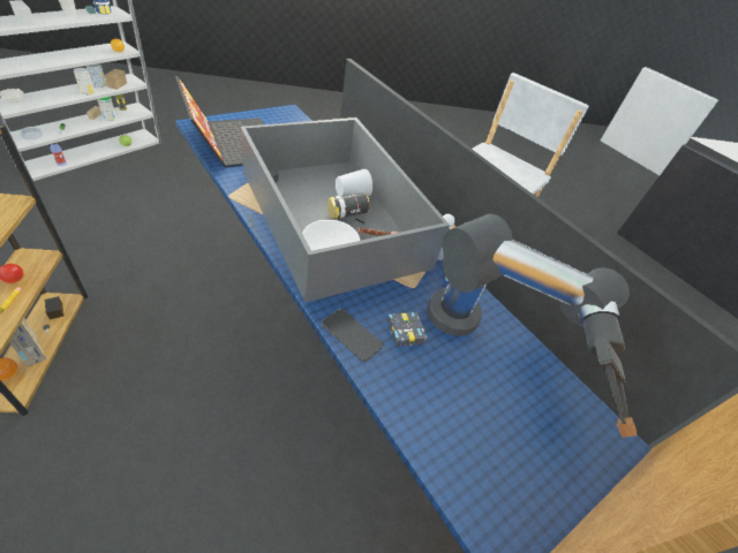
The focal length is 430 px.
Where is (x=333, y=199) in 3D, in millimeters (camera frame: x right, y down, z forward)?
(-108, -235, 1305)

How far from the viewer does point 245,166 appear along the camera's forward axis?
1396 millimetres

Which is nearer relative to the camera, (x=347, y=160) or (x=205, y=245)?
(x=347, y=160)

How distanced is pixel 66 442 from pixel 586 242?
1.788m

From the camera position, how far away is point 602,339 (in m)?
0.906

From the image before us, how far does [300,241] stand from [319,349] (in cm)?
94.2

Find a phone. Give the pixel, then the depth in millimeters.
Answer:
(352, 334), 1041 millimeters

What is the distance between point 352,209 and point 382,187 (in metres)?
0.151

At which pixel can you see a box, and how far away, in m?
(406, 328), 1.056 m

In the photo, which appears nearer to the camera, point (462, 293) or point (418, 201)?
point (462, 293)

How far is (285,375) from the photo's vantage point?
1753mm

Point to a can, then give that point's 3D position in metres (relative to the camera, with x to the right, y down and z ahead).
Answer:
[348,205], at (-0.062, -0.219, 1.316)

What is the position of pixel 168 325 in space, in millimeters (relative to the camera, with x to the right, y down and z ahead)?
(-859, 210, 1830)

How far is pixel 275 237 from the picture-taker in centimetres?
124.0

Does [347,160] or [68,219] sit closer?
[347,160]

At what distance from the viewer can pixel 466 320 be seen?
109.4 centimetres

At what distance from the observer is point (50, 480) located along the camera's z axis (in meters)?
1.365

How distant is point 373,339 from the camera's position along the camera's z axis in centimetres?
104.1

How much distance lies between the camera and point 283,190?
140.7 centimetres

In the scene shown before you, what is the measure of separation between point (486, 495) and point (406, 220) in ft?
2.554

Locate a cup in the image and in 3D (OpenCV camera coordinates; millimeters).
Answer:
[354, 183], at (-46, -299, 1373)
